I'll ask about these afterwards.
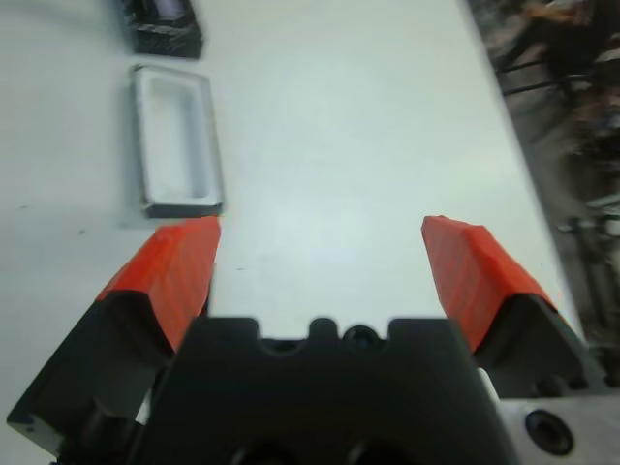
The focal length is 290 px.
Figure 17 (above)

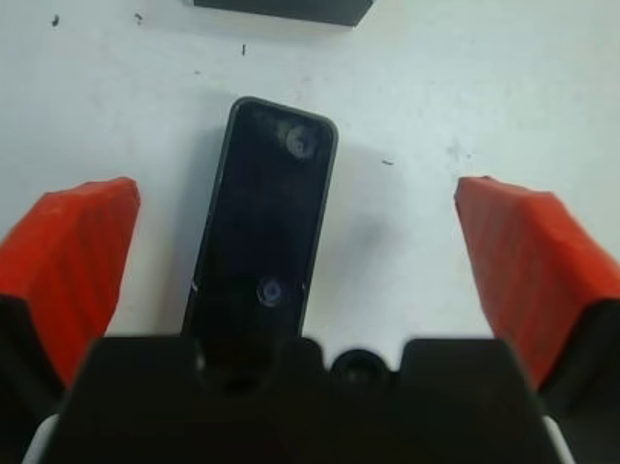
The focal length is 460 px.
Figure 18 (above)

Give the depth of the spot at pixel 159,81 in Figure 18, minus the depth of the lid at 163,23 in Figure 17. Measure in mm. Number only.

-89

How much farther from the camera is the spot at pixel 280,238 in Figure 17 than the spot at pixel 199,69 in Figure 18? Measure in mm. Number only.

120

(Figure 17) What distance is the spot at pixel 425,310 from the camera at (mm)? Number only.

312

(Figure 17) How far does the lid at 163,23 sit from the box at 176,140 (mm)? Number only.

87

